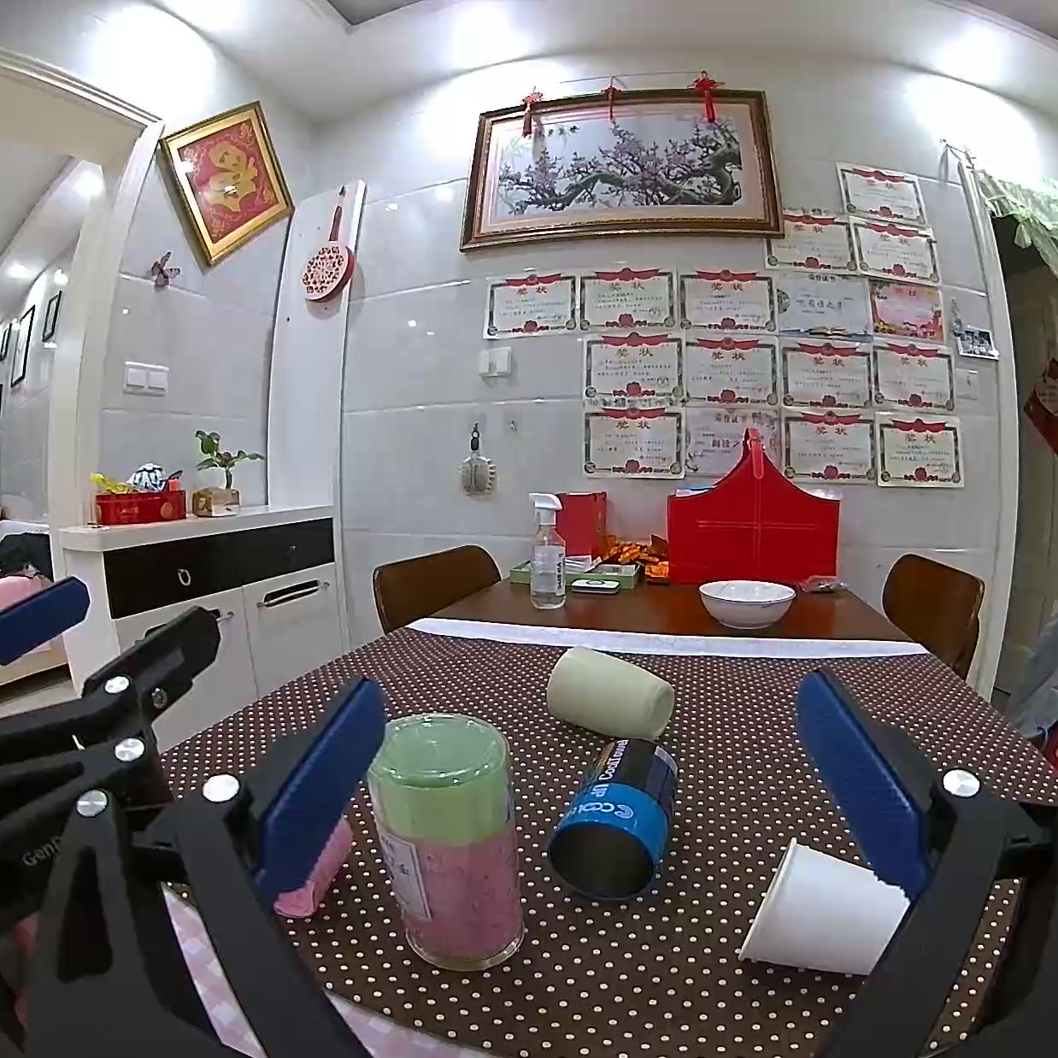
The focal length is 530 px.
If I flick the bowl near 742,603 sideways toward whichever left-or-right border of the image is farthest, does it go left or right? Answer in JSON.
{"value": "left"}
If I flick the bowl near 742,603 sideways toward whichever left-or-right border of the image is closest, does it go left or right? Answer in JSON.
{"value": "right"}
